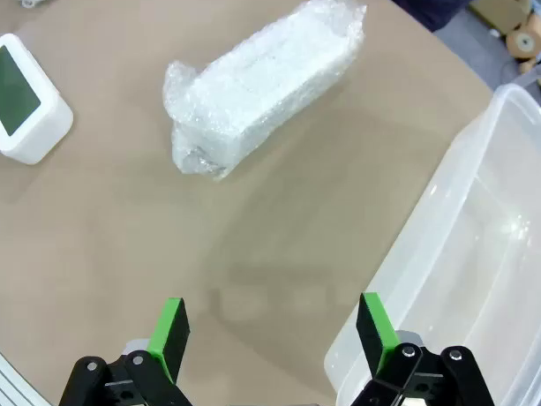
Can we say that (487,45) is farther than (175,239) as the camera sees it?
Yes

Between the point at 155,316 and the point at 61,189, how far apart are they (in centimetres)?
14.0

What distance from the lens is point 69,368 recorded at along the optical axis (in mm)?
219

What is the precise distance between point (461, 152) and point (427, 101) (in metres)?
0.099

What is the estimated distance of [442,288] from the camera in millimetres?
286

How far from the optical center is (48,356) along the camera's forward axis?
0.217 metres

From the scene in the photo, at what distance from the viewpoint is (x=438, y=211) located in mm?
217

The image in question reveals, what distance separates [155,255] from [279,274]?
4.07 inches

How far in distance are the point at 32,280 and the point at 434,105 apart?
1.467 ft

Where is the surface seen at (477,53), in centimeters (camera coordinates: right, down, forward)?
(127.2, -93.0, 153.8)

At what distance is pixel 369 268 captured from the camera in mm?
275

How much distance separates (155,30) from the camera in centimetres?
28.4

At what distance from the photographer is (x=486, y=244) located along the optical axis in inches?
11.96

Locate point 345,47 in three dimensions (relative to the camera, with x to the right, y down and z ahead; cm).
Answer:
(5.8, -12.0, 22.4)

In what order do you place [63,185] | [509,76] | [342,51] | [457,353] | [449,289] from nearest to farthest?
1. [457,353]
2. [342,51]
3. [63,185]
4. [449,289]
5. [509,76]

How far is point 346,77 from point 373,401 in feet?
0.987

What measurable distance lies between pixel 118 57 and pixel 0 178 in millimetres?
169

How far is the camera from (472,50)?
1531 mm

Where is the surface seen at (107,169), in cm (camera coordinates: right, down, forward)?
(-14.1, -3.0, 25.4)

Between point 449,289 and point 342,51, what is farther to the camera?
point 449,289

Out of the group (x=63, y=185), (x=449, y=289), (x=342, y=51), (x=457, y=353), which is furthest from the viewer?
(x=449, y=289)

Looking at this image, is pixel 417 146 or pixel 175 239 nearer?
pixel 175 239

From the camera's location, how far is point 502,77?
1.547 m
